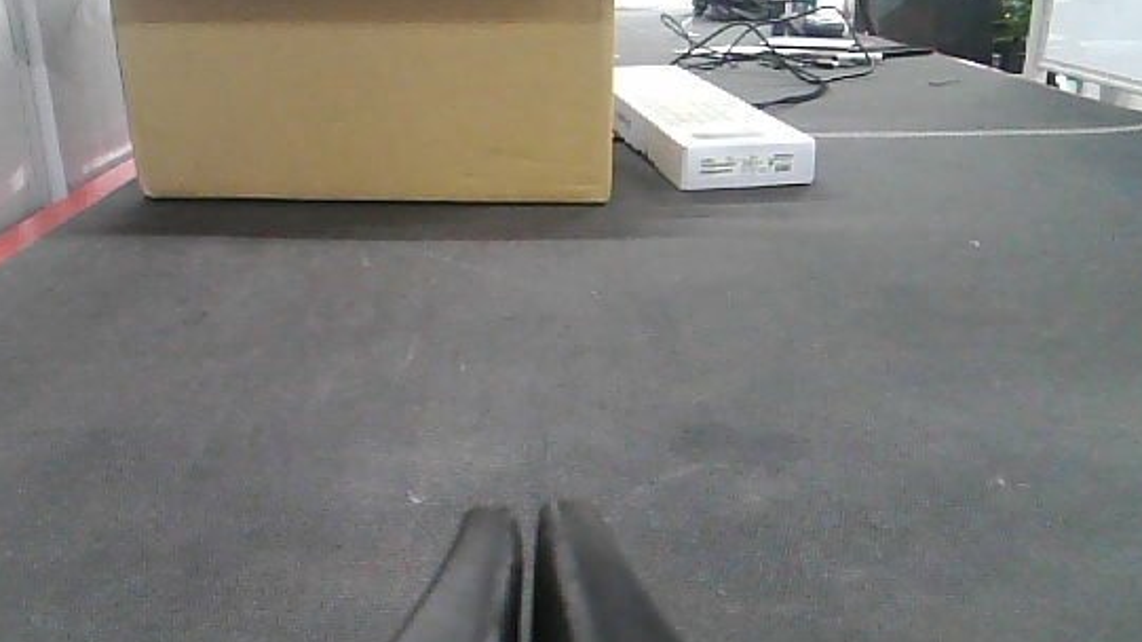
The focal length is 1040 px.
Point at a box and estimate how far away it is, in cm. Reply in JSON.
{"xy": [357, 64], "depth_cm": 92.6}
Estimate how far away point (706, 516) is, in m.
0.463
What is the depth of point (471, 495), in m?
0.482
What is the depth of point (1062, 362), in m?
0.623
